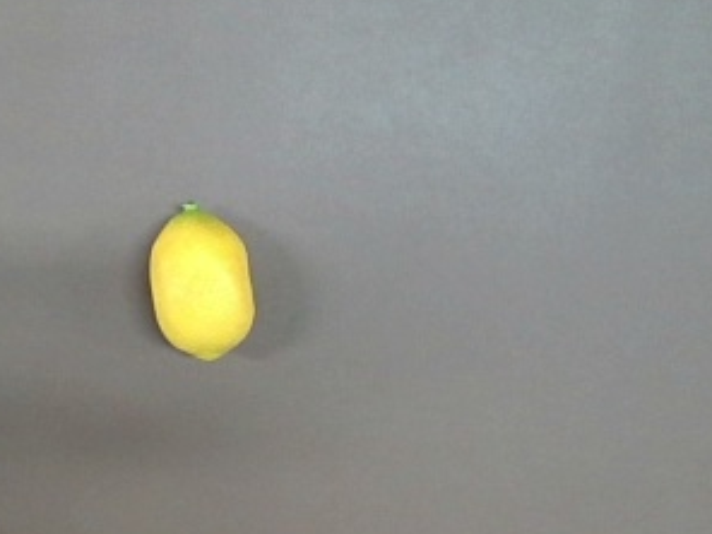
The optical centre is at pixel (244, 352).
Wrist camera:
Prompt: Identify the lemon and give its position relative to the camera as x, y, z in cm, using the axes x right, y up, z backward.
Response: (-2.6, 5.0, -53.4)

